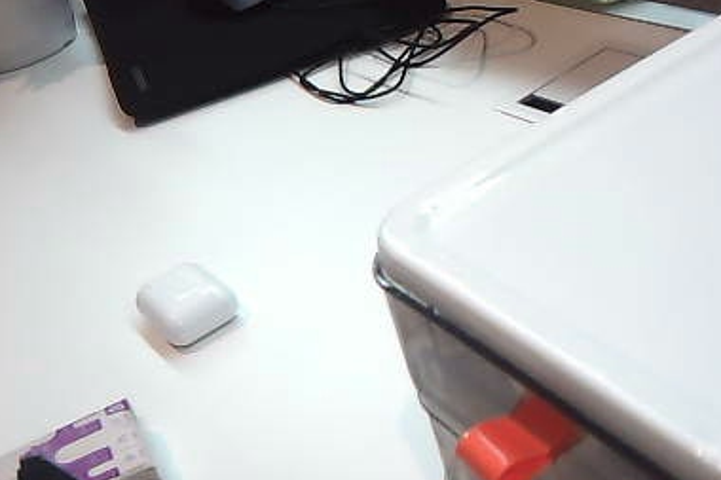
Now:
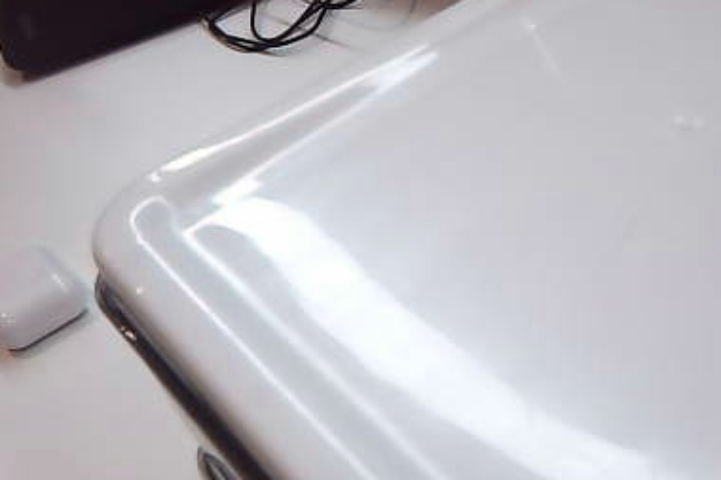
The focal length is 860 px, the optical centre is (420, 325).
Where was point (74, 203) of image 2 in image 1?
[206, 230]
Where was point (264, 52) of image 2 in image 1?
[354, 104]
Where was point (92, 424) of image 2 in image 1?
[257, 403]
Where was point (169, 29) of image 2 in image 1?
[263, 83]
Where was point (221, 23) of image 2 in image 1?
[311, 79]
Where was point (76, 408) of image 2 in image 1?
[242, 392]
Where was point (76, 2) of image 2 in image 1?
[181, 59]
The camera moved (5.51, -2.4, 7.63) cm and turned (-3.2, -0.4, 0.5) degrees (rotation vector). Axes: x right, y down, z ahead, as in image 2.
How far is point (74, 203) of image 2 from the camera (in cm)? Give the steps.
Same point in image 1: (206, 230)
Lens distortion: small
With the camera's turn undone = (206, 230) rotated by (3.2, 0.4, -0.5) degrees = (210, 183)
Shift in x = 210 - 74 = 136 px
Pixels from centre = 210 - 420 = -210 px
Depth = (focal length * move right - pixels from centre * move ahead) / shift = (860 * 5.51 - (-210) * 7.63) / 136 = (4738.6 - (-1602.3)) / 136 = 6340.9 / 136 = 46.6 cm
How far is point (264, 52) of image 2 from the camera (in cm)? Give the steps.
Same point in image 1: (354, 104)
Lens distortion: small
With the camera's turn undone = (354, 104) rotated by (3.2, 0.4, -0.5) degrees = (357, 53)
Shift in x = 357 - 264 = 93 px
Pixels from centre = 357 - 420 = -63 px
Depth = (focal length * move right - pixels from centre * move ahead) / shift = (860 * 5.51 - (-63) * 7.63) / 93 = (4738.6 - (-480.69)) / 93 = 5219.29 / 93 = 56.1 cm
